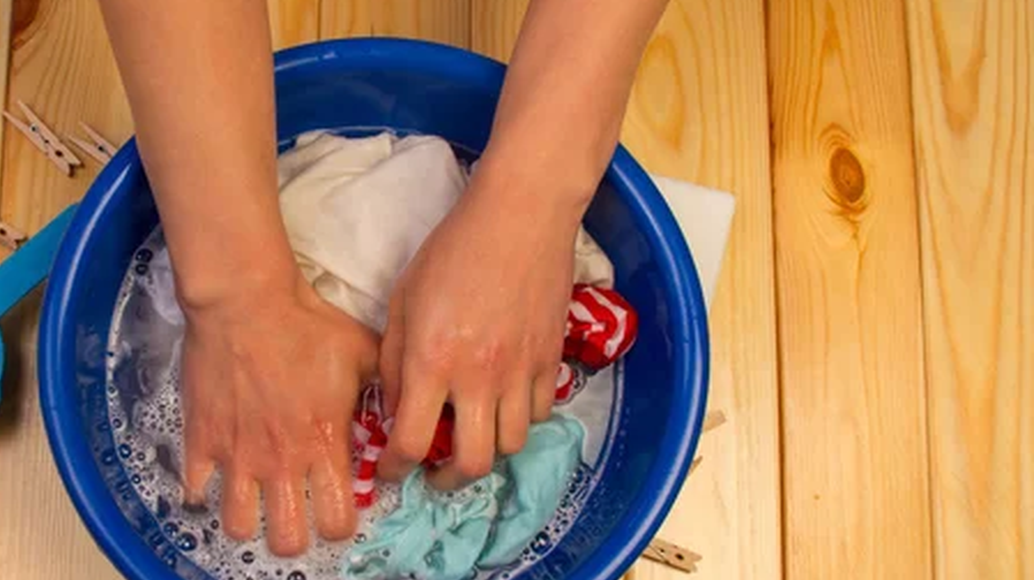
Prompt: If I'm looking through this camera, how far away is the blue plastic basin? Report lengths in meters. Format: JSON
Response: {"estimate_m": 0.843}

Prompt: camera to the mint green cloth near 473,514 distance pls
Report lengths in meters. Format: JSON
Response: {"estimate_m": 0.852}

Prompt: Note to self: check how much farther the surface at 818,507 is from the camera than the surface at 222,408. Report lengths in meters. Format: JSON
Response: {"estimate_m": 0.163}

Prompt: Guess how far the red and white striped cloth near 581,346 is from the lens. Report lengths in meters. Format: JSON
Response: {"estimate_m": 0.829}

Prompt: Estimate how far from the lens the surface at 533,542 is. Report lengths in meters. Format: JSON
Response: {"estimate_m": 0.854}

